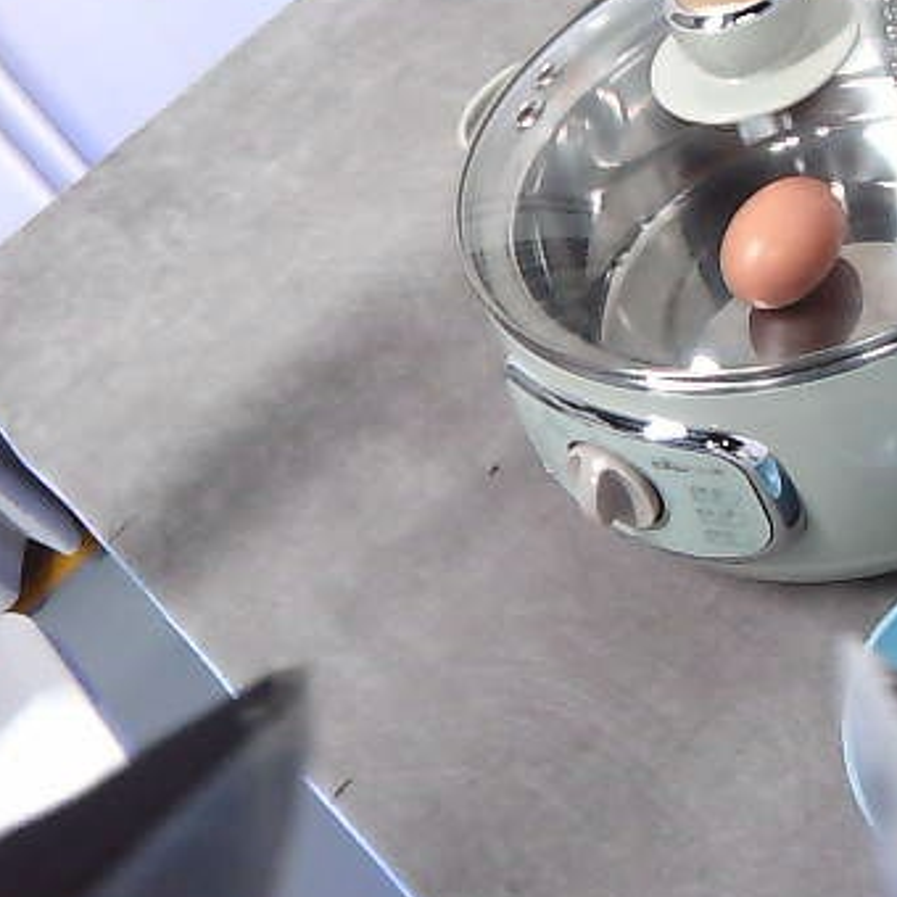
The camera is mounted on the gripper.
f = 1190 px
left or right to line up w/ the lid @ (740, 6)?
right
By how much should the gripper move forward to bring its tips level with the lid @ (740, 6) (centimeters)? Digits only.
28.1
